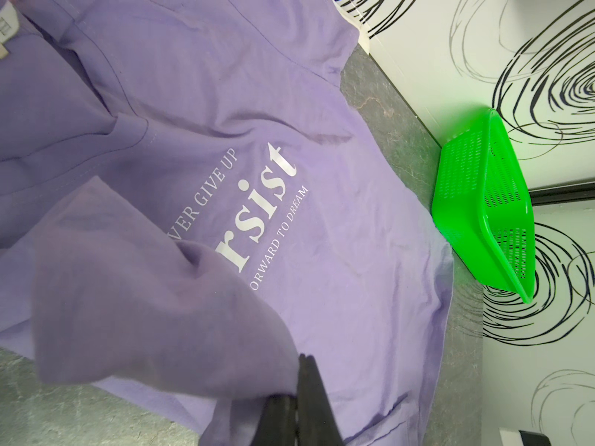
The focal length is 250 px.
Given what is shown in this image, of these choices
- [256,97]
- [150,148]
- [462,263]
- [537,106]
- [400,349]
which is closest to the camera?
[150,148]

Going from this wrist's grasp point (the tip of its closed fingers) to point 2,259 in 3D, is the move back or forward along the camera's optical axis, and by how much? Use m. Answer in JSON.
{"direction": "forward", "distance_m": 0.032}

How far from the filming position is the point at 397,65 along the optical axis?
455mm

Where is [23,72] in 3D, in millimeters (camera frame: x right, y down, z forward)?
(-168, -86, 151)

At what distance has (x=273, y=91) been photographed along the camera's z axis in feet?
0.893

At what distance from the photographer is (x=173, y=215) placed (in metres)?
0.198

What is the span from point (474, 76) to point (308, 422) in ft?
1.880

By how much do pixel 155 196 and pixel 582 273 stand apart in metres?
0.875

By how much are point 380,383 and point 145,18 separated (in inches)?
18.12

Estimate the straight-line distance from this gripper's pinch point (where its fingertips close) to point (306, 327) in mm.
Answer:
188

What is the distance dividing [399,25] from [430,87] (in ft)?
0.436

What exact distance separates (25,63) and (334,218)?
0.929 ft

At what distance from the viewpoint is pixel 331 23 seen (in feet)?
1.117

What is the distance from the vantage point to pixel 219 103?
23.1cm

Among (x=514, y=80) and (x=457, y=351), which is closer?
(x=514, y=80)

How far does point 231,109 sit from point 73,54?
0.372 ft

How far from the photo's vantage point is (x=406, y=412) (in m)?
0.382

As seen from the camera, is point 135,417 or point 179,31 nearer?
point 135,417

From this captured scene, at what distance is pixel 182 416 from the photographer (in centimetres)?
19.0

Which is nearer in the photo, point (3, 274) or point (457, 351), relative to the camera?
point (3, 274)

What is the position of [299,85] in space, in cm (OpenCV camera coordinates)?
(0.1, -15.3, 29.9)

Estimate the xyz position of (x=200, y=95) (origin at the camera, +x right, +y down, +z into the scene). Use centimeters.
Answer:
(-8.6, -10.5, 22.0)

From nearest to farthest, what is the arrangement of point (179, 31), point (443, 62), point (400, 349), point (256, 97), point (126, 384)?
point (126, 384) < point (179, 31) < point (256, 97) < point (400, 349) < point (443, 62)

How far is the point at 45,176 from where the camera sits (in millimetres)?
153

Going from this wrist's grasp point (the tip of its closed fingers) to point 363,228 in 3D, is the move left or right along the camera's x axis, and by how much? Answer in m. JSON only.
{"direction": "right", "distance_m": 0.095}

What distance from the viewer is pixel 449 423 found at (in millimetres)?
476

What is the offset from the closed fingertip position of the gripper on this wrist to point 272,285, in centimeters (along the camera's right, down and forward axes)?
(-2.5, 0.7, 15.5)
